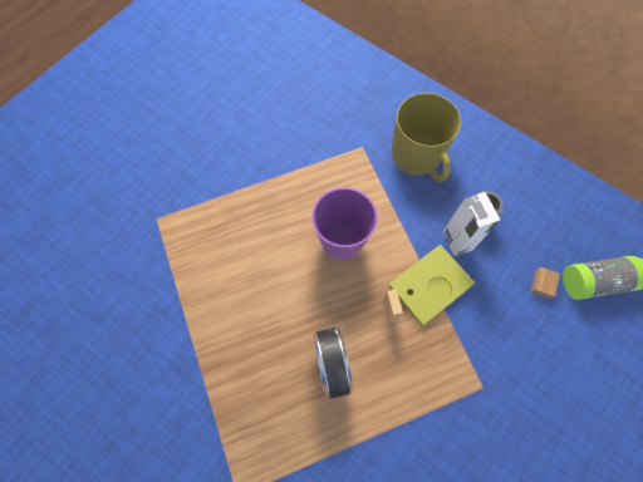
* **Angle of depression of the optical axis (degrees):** 69°
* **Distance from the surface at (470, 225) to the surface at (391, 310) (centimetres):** 15.2cm
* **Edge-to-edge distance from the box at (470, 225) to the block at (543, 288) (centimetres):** 9.5cm
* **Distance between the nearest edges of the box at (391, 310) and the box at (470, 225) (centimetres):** 11.8cm
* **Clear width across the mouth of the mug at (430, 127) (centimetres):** 9.0cm
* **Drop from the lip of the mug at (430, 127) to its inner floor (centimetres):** 9.0cm
